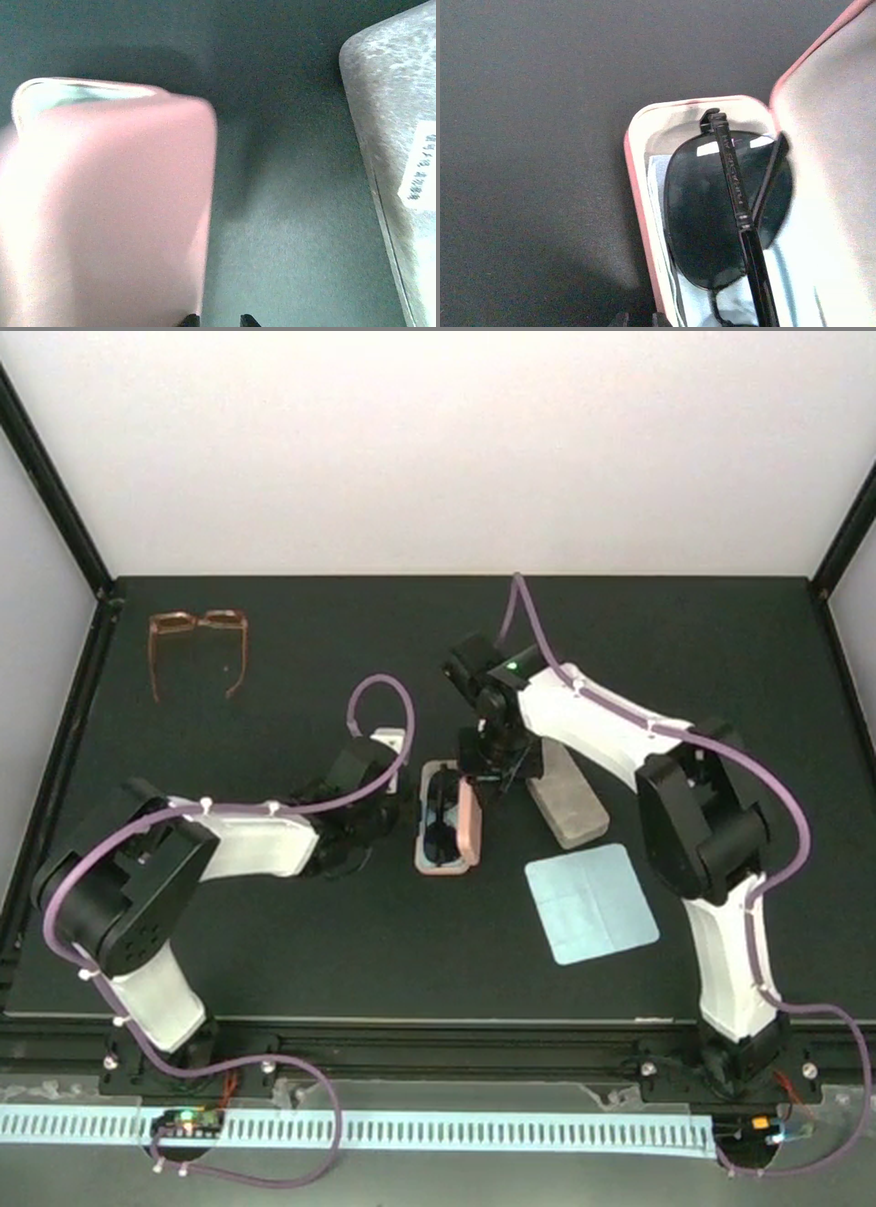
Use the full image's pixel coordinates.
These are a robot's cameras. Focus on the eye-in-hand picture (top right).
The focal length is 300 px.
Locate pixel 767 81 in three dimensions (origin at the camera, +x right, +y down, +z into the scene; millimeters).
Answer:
(62, -47, 173)

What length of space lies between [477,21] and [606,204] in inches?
3.81

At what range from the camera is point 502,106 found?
0.117 metres

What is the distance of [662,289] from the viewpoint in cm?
10.6

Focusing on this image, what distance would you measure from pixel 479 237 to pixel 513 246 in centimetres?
1.2

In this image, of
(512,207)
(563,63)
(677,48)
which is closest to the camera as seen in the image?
(512,207)

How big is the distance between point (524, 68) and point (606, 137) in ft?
0.152

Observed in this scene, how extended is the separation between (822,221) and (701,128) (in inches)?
2.35

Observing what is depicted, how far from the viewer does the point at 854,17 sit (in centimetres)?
10.0

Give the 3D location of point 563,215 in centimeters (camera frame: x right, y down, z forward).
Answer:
(-3.7, 2.0, 11.3)

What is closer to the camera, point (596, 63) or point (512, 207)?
point (512, 207)

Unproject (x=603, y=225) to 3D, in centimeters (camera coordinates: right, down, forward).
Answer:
(-2.2, 2.5, 11.8)

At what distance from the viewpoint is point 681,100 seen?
0.482 feet

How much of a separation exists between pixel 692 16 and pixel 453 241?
6.19 inches

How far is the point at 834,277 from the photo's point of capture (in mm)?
116

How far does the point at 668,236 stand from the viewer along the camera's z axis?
0.360ft

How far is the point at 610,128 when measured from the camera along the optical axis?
130 mm

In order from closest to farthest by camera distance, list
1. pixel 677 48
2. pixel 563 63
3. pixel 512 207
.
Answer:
pixel 512 207
pixel 563 63
pixel 677 48

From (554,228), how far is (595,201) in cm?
1.9

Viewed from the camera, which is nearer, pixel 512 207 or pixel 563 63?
pixel 512 207

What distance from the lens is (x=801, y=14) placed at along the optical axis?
0.201m

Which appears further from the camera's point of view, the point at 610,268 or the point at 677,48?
the point at 677,48

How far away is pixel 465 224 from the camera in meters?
0.101
